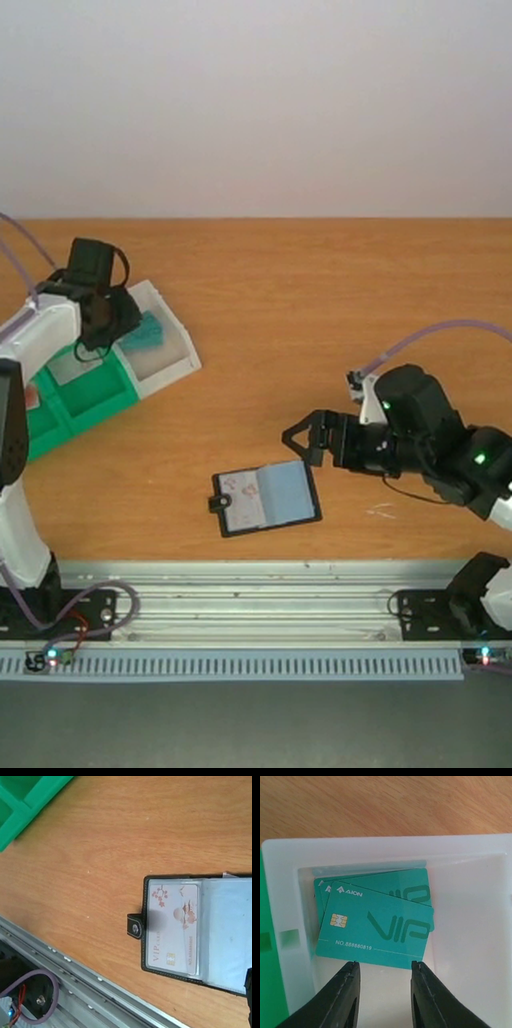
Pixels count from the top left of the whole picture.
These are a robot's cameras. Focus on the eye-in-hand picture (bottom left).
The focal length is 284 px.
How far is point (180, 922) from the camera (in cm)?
27.6
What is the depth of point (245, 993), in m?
0.228
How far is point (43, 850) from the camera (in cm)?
46.6
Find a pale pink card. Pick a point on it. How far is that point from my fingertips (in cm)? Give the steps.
Where the fingertips would meet: pixel (115, 982), depth ≈ 9.5 cm
Pale pink card: pixel (173, 927), depth ≈ 28.1 cm
Forward = object depth - fingertip depth = 28.1 - 9.5 = 18.6 cm
Right of the fingertips ≈ 5.9 cm
Down from the fingertips ≈ 1.1 cm
Total distance = √(forward² + right² + down²) = √(18.6² + 5.9² + 1.1²) = 19.5 cm
